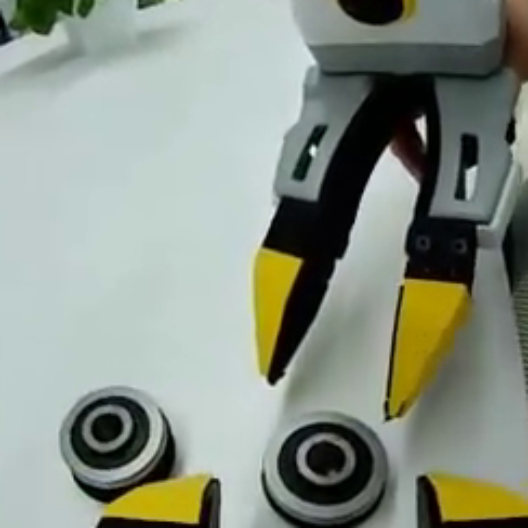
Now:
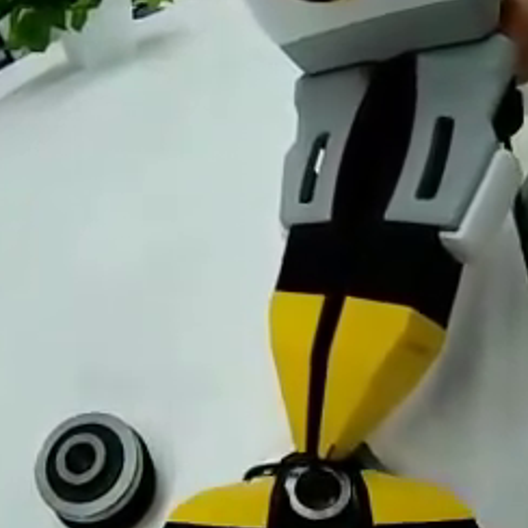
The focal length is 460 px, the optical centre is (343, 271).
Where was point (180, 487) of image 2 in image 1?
[192, 464]
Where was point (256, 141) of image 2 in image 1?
[261, 144]
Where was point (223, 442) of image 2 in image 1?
[236, 420]
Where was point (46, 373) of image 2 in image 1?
[59, 350]
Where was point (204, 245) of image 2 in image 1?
[214, 239]
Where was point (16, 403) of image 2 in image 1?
[28, 377]
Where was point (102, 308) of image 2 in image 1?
[115, 291]
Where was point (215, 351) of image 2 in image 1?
[226, 338]
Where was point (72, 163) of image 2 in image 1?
[78, 149]
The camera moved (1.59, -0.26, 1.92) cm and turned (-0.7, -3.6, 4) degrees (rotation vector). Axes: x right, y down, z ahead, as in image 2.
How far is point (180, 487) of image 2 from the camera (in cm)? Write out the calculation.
Match in image 1: (192, 464)
Lens distortion: too large to triangulate
Estimated depth ≈ 13.6 cm
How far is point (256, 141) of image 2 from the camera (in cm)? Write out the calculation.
Match in image 1: (261, 144)
Lens distortion: small
Corrected for the turn = (261, 144) rotated by (0.7, 3.6, -4) degrees = (282, 144)
Shift in x = 282 - 256 = 26 px
Pixels from centre = 282 - 343 = -61 px
Depth = (focal length · move right - pixels from centre · move ahead) / shift = (460 · 1.59 - (-61) · 1.92) / 26 = (731.4 - (-117.12)) / 26 = 848.52 / 26 = 32.6 cm
